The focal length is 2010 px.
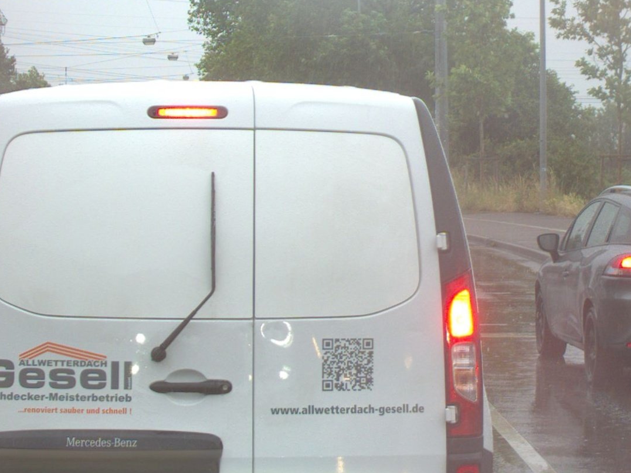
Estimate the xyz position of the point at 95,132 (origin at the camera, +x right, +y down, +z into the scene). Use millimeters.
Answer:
(-640, -302, 5859)

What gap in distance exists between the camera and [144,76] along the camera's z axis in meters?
5.79

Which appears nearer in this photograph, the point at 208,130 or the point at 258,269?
the point at 258,269

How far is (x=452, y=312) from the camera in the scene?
582cm

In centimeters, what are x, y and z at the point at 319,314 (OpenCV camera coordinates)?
(1, 22, 579)

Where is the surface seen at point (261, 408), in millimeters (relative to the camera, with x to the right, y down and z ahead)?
(-156, 492, 5779)

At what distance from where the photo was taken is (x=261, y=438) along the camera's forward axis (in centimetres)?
573

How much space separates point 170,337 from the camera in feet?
18.9

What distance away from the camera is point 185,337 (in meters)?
5.75

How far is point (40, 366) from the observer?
228 inches

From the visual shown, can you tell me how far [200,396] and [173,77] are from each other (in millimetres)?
916

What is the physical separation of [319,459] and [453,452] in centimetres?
39

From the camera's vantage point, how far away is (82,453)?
18.9 ft

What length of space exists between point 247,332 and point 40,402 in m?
0.63

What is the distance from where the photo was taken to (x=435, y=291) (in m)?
5.84

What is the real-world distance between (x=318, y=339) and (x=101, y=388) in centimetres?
64

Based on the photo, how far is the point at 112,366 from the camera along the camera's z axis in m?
5.77

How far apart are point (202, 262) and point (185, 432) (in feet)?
1.59

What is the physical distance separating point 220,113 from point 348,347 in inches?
30.3

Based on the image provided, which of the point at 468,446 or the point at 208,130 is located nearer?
the point at 468,446
